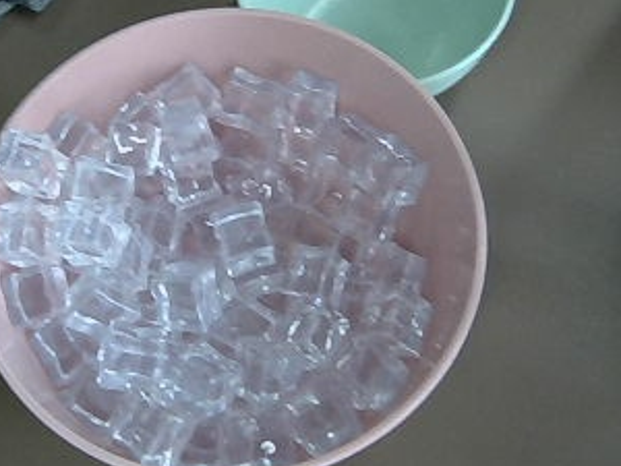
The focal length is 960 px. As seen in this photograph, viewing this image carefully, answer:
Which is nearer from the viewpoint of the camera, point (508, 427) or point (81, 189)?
point (81, 189)

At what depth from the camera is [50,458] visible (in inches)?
16.61

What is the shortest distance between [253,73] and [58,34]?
6.01 inches

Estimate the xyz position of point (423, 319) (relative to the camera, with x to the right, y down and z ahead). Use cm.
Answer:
(4.4, 3.4, 38.5)

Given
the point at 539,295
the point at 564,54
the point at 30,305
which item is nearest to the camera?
the point at 30,305

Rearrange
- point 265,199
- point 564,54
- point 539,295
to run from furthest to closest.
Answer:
point 564,54 → point 539,295 → point 265,199

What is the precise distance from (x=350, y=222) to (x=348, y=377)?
0.073 m

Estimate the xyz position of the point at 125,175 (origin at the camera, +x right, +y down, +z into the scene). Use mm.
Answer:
(-80, -25, 406)

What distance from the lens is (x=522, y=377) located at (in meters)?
0.442

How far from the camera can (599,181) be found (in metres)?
0.484

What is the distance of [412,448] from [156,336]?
0.126 metres

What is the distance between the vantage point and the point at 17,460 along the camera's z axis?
0.421 m

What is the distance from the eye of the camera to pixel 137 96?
416mm

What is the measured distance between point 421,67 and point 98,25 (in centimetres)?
17.8

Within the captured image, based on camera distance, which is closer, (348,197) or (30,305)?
(30,305)

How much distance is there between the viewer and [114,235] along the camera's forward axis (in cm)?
39.8

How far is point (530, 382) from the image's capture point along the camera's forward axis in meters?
0.442

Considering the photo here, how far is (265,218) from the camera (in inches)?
16.55

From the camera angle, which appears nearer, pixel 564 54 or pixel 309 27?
pixel 309 27

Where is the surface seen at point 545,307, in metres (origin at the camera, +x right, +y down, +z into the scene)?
(0.107, 0.034, 0.457)

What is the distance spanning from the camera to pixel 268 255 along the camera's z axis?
41.3 cm

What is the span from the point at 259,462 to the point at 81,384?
7.4cm

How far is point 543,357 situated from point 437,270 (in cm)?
8.7
